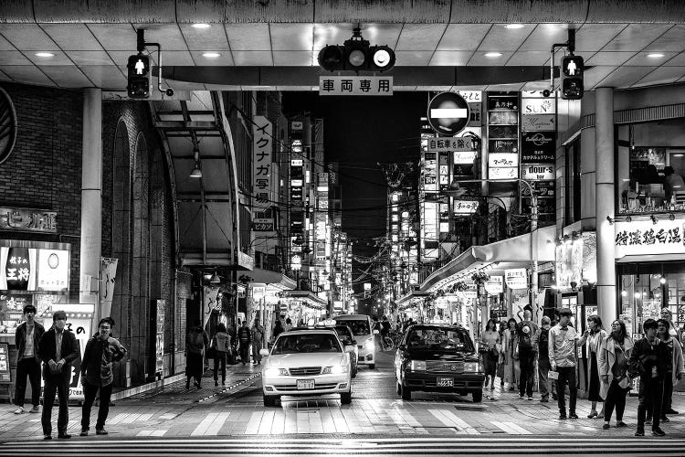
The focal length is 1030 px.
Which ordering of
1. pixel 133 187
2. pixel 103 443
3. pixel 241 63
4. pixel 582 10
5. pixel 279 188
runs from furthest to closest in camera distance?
1. pixel 279 188
2. pixel 133 187
3. pixel 241 63
4. pixel 582 10
5. pixel 103 443

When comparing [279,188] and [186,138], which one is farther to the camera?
[279,188]

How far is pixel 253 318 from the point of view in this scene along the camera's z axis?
5822 centimetres

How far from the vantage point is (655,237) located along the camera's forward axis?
24.1m

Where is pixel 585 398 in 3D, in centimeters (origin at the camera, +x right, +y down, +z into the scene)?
(560, 390, 2370)

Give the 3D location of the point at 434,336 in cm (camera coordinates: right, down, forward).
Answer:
(218, 258, 2453)

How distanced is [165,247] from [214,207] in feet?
10.1

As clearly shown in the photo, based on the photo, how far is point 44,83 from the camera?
23.1 m

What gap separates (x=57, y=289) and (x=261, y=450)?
34.9ft

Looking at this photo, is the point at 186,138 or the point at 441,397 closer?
the point at 441,397

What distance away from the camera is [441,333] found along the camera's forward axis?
24641mm

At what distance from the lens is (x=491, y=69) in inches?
862

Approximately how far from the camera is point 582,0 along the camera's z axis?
58.3 ft

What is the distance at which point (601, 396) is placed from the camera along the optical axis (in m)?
17.4

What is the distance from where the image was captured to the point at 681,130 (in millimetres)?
25031

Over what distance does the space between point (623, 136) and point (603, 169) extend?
4.13 ft

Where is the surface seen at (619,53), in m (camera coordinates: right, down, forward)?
(5.48, -3.46, 20.39)

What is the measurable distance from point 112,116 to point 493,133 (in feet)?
41.2

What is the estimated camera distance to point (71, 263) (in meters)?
23.5

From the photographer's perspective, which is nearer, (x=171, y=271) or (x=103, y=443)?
(x=103, y=443)

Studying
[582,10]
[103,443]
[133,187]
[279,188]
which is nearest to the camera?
[103,443]

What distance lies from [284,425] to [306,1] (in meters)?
7.29

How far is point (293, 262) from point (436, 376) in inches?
2276
